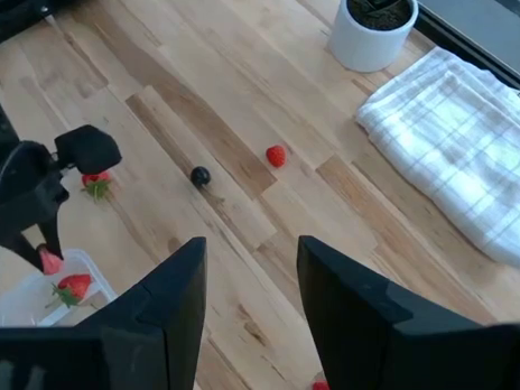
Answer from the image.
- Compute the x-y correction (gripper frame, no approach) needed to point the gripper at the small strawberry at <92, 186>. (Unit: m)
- left: 0.175m, then down: 0.100m
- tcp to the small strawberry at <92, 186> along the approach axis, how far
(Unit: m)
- 0.333m
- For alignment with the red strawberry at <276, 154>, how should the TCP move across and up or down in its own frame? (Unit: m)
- right: 0.056m, then down: 0.064m
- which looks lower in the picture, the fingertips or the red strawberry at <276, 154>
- the fingertips
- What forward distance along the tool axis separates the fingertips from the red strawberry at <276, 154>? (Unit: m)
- 0.353m
